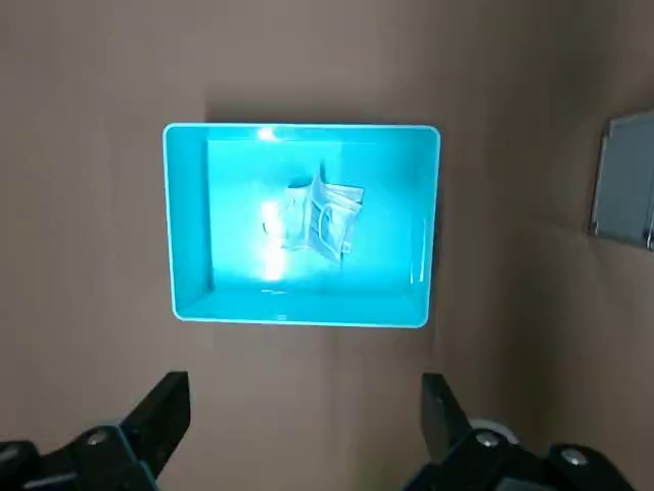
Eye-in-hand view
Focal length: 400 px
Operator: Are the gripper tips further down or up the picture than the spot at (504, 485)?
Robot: The gripper tips are further up in the picture.
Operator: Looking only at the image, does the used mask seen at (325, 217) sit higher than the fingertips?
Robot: Yes.
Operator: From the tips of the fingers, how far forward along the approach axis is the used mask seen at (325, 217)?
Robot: About 420mm along the axis.
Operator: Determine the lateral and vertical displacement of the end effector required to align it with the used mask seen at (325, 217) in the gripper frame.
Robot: Shift 4mm left and 46mm up.
